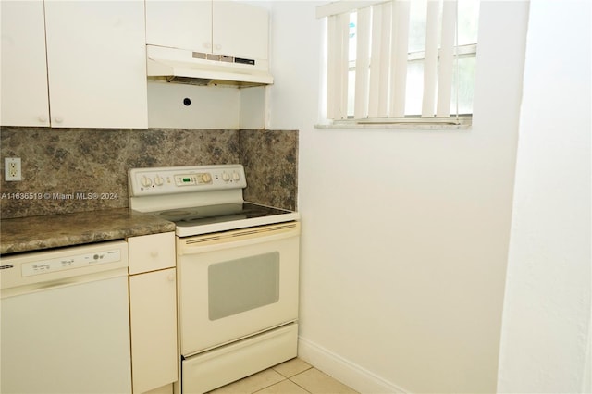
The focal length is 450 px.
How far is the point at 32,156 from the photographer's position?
2.35 meters

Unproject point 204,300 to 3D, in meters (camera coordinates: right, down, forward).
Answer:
(-0.48, 0.54, 2.36)

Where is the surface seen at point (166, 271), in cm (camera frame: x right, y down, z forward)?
(-64, 37, 222)

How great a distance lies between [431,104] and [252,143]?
4.46 ft

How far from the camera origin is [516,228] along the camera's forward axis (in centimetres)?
63

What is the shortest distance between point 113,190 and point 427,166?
1.76 m

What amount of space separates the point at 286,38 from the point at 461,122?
1.29m

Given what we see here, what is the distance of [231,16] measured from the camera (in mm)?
2637

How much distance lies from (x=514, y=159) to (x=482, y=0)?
645 millimetres

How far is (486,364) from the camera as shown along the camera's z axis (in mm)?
1896

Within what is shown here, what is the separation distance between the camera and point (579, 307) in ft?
1.86

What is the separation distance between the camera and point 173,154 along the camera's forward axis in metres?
2.86

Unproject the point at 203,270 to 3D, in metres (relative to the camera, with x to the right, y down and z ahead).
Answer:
(-0.48, 0.38, 2.34)

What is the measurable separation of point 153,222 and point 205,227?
0.85 ft

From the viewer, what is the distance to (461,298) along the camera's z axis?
1977 millimetres

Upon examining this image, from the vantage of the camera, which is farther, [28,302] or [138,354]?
[138,354]

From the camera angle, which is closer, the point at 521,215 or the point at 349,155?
the point at 521,215

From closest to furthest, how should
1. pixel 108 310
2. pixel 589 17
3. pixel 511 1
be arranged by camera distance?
pixel 589 17 < pixel 511 1 < pixel 108 310

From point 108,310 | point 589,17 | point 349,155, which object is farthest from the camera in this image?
point 349,155

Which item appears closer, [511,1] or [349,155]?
[511,1]

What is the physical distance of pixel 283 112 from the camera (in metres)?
2.81

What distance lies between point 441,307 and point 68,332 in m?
1.64

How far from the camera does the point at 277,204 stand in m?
2.87
